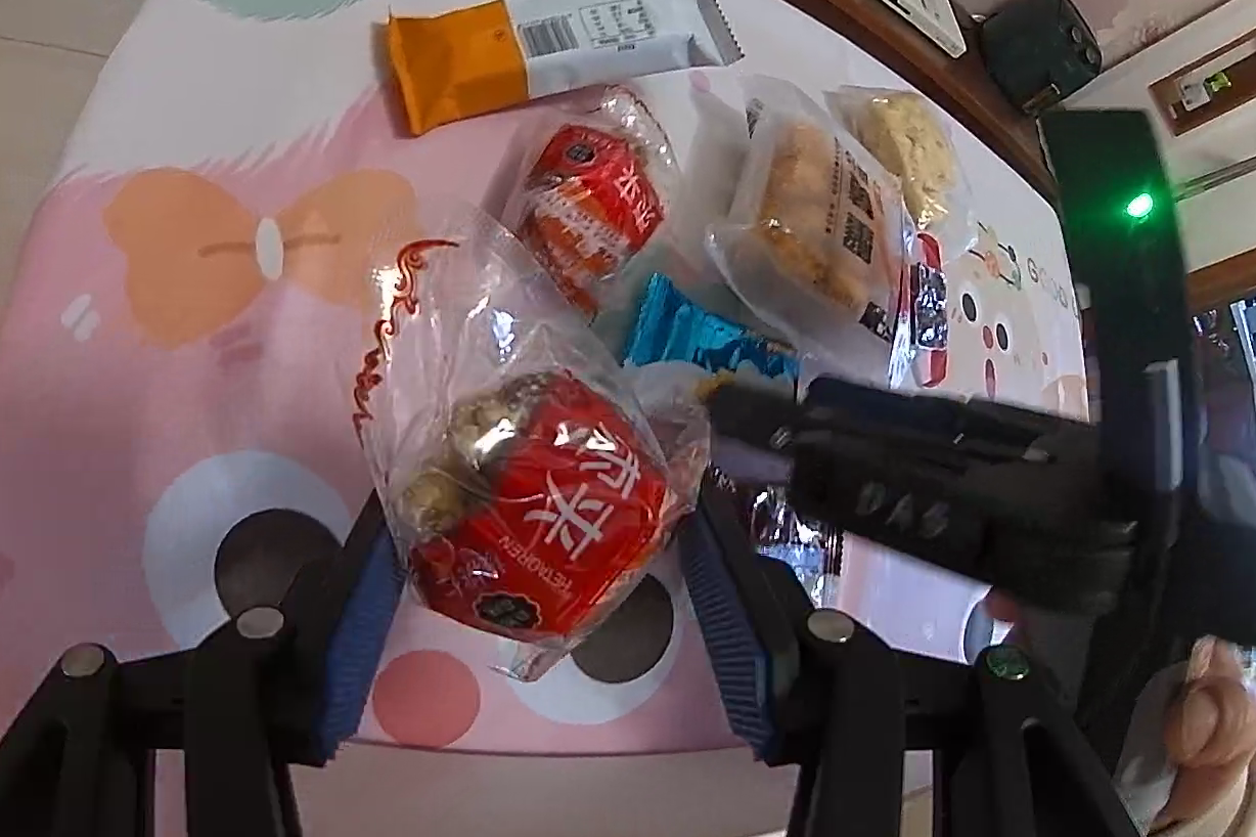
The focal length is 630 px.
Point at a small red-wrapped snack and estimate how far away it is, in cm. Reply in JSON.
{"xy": [526, 481], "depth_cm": 9.4}
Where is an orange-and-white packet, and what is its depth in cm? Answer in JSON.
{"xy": [508, 51], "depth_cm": 20.5}
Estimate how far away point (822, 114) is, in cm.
23.4
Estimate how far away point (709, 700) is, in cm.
20.3
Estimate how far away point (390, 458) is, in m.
0.099
